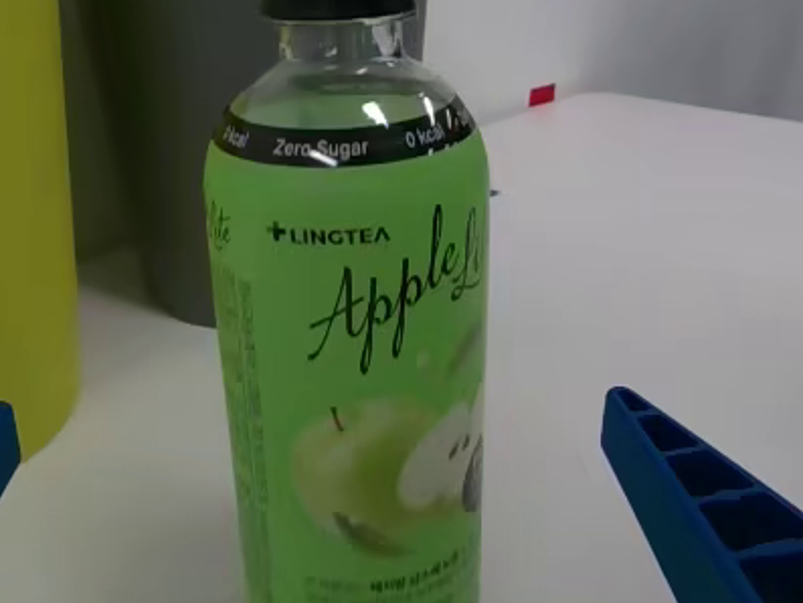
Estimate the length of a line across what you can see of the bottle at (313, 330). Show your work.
True span ≈ 5.9 cm
Endpoints: (217, 330), (486, 330)
Span in pixels = 486 - 217 = 269 px
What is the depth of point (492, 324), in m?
0.408
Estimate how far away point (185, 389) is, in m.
0.366
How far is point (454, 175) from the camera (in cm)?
15.5
